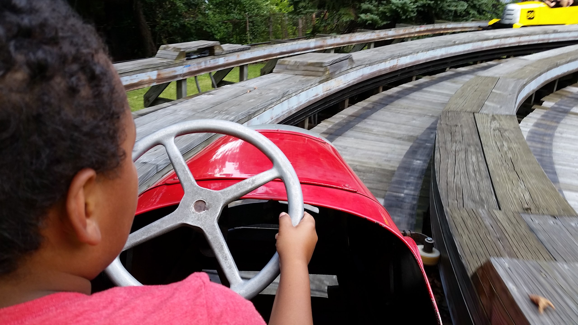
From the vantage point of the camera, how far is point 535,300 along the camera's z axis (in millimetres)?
1029

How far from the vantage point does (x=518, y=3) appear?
38.3 ft

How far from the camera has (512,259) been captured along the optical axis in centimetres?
124

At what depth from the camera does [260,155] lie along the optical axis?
1.72m

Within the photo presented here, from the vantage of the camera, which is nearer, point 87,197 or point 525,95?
point 87,197

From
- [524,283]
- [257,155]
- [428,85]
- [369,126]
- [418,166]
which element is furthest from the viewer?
[428,85]

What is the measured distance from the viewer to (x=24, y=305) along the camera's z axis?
1.85 feet

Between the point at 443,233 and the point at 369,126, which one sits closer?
the point at 443,233

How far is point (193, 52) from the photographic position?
5.36m

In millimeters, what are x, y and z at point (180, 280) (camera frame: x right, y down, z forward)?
(-472, 513, 1898)

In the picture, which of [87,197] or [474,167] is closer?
[87,197]

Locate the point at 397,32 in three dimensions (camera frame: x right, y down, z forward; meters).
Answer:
(2.27, -2.72, 9.12)

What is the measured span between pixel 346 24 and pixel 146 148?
49.6ft

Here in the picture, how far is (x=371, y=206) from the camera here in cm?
150

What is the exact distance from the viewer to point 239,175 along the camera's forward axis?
1.51 meters

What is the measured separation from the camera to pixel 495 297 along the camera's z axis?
116cm

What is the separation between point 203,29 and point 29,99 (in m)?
16.5

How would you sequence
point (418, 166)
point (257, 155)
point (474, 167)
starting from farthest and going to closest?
1. point (418, 166)
2. point (474, 167)
3. point (257, 155)

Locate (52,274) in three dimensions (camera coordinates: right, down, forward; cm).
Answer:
(-34, 16, 63)

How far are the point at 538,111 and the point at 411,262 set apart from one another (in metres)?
5.59

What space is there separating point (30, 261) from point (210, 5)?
699 inches

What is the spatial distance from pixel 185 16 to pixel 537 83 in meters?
13.5

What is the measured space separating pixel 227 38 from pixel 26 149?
1698cm
